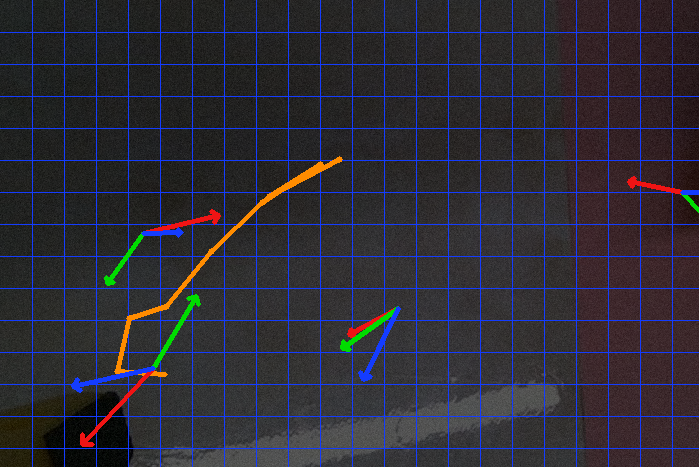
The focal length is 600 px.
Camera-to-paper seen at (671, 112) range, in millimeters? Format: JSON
{"value_mm": 193}

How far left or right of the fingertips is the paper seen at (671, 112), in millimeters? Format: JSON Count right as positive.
{"right_mm": 81}

